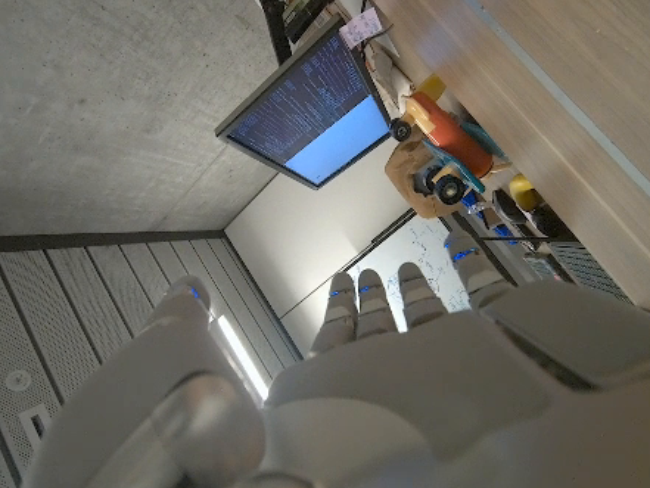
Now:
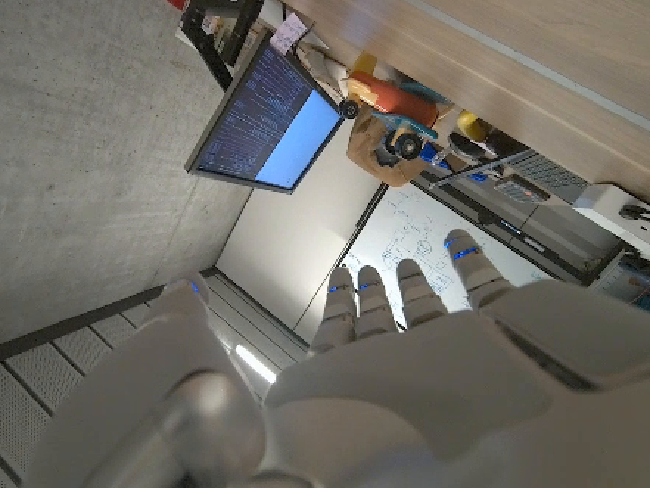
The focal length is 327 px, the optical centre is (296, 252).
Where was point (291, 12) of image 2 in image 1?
[371, 6]
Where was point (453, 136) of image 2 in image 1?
[498, 192]
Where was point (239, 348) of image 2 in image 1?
[222, 319]
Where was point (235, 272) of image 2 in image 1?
[241, 242]
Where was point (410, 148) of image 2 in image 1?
[451, 192]
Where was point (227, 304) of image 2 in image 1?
[224, 272]
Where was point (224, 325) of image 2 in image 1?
[216, 293]
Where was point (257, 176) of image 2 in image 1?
[286, 162]
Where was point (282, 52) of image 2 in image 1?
[349, 45]
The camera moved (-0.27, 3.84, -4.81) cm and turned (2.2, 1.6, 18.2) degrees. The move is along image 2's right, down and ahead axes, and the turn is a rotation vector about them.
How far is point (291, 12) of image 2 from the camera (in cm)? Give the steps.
Match in image 1: (371, 6)
Lens distortion: small, but non-square pixels can throw off triangulation
Depth ~ 78.9 cm
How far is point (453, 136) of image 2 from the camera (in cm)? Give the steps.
Match in image 1: (498, 192)
Lens distortion: small, but non-square pixels can throw off triangulation
Depth ~ 98.3 cm
